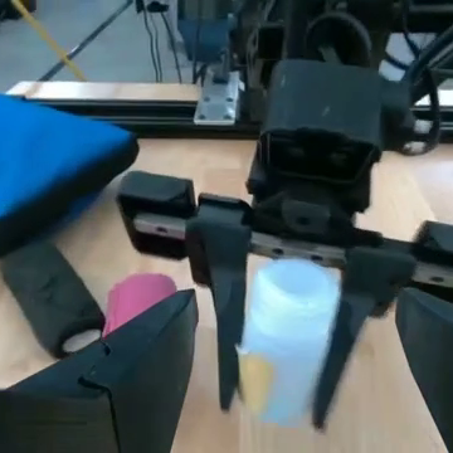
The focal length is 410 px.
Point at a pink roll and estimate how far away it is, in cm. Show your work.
Pixel: (141, 290)
Opposite edges: (107, 312), (166, 275)
Apparent span = sqrt((166 - 107)^2 + (312 - 275)^2) = 70 px
Real span: about 4.5 cm
Depth = focal length * real span / apparent span = 410 * 4.5 / 70 = 26.4 cm
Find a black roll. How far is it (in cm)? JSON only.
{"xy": [63, 313], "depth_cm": 26.1}
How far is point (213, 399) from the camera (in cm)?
25.0
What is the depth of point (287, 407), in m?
0.154
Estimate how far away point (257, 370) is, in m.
0.147
